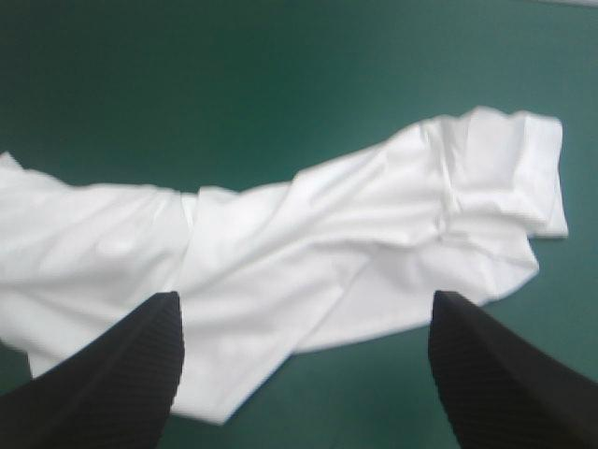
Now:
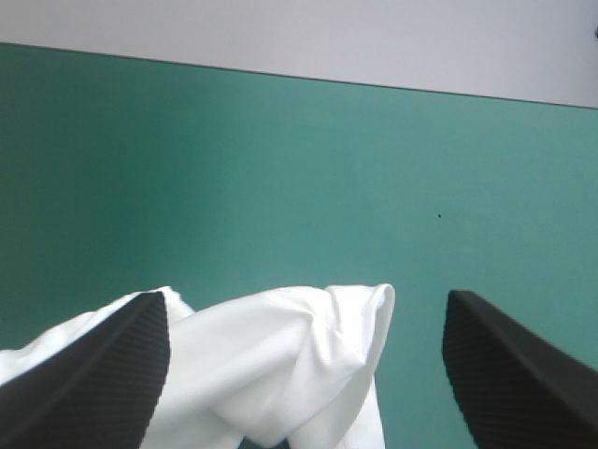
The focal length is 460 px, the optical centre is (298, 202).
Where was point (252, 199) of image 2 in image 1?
[463, 100]
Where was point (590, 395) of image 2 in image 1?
on the gripper
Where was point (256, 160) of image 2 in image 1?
[469, 63]
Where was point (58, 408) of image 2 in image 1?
on the gripper
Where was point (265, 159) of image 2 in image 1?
[478, 62]
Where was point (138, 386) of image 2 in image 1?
on the gripper
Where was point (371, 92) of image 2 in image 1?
out of view
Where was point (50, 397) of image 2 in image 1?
on the gripper
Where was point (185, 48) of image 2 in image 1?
out of view
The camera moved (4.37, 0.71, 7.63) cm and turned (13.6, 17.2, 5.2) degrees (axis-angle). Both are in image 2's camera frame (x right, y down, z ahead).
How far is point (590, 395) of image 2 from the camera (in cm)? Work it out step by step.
Same point in image 1: it moves with the camera, so can't triangulate
Depth by eye ≈ 7.3 cm
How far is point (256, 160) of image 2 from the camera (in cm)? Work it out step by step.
Same point in image 1: (469, 63)
Lens distortion: small
Without the rotation = (469, 63) rotated by (-13.6, -17.2, -5.2) degrees = (312, 174)
Parallax in x = 312 - 256 = 56 px
Pixels from centre = 312 - 298 = 14 px
Depth = (focal length · move right - pixels from centre · move ahead) / parallax = (460 · 4.37 - 14 · 7.63) / 56 = (2010.2 - 106.82) / 56 = 1903.38 / 56 = 34.0 cm
